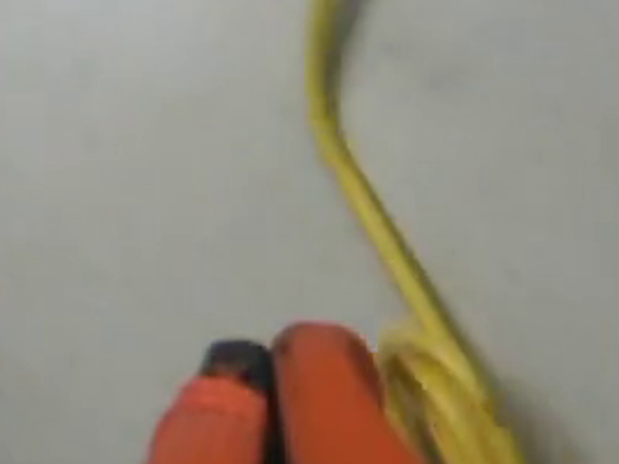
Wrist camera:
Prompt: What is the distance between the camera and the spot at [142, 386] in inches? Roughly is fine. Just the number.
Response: 10

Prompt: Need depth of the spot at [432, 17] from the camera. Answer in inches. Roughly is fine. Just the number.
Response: 10

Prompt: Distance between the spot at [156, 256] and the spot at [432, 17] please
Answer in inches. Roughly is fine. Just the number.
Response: 3

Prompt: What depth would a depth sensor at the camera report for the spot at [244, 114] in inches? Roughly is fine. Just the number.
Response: 10

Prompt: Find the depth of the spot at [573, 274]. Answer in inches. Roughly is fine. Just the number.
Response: 9

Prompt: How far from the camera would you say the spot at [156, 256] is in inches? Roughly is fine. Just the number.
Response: 10

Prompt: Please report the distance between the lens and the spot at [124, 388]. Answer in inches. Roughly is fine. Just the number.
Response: 10

